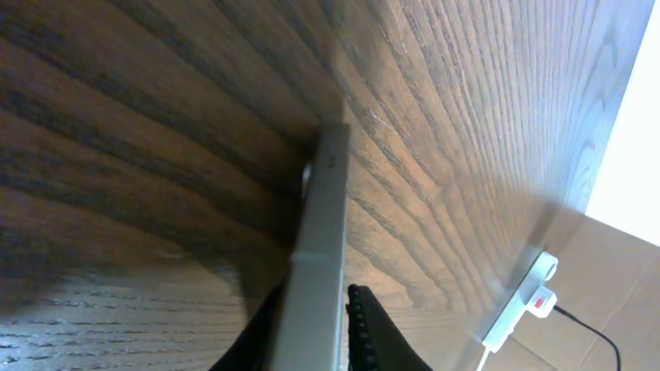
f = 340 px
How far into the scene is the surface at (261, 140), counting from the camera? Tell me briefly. 8.2 cm from the camera.
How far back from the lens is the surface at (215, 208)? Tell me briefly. Roughly 8.1 cm.
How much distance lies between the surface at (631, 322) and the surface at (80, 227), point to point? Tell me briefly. Estimated: 116.5 cm.
